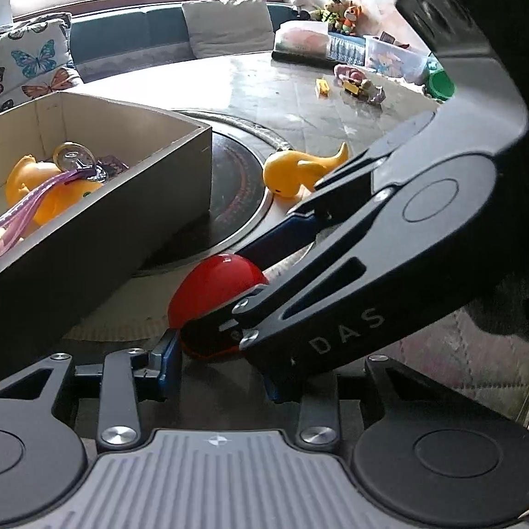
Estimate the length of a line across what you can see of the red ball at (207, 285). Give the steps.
True size ≈ 4.9 cm
Endpoints: (168, 306), (252, 263)
Size in pixels = √((252 - 168)² + (306 - 263)²) = 94 px
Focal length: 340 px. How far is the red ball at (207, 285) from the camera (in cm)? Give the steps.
Distance from the camera = focal length · true size / size in pixels = 340 · 4.9 / 94 = 17.7 cm
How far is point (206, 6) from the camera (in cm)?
164.7
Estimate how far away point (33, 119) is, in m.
0.274
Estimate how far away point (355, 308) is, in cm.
7.4
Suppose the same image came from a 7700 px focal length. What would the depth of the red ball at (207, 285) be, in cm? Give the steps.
Distance from the camera = focal length · true size / size in pixels = 7700 · 4.9 / 94 = 401.4 cm
